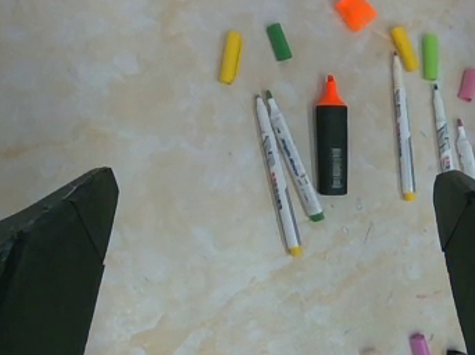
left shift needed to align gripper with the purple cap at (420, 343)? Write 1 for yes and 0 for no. 0
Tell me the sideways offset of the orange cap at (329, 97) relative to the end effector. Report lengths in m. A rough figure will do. It's 0.04 m right.
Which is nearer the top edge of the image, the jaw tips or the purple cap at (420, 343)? The jaw tips are closer to the top edge than the purple cap at (420, 343).
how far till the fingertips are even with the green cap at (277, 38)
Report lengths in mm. Approximately 257 mm.
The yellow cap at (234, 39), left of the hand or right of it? The answer is left.
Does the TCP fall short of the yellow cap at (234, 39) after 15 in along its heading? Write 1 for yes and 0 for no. 0
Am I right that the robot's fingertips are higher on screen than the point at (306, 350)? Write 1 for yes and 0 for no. 1.
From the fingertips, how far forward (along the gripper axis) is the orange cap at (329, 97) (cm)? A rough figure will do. 22 cm.
